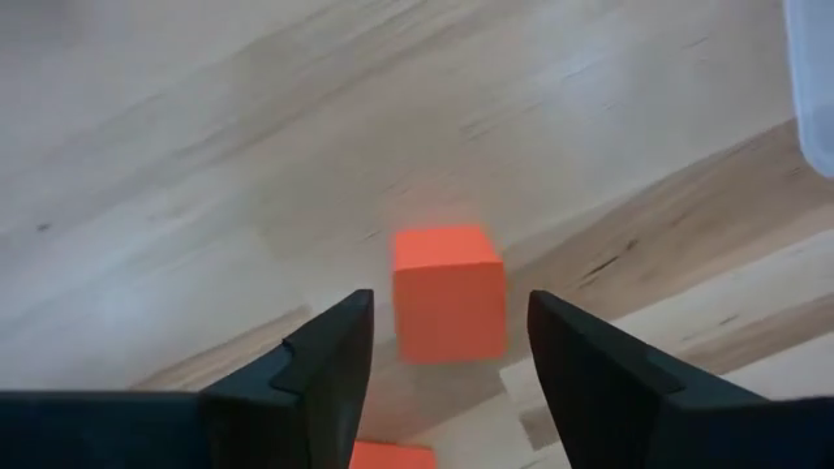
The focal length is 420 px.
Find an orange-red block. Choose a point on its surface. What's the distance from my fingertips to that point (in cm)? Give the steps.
Where the fingertips would meet: at (459, 312), depth ~ 11.0 cm
Orange-red block: at (450, 293), depth ~ 11.2 cm
Ahead = object depth - fingertip depth = 11.2 - 11.0 = 0.2 cm
Right of the fingertips ~ -0.2 cm
Down from the fingertips ~ -0.4 cm
Straight-line distance = sqrt(ahead**2 + right**2 + down**2) = sqrt(0.2**2 + (-0.2)**2 + (-0.4)**2) = 0.5 cm
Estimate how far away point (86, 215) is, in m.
0.129
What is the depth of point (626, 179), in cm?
13.4
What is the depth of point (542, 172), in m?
0.132
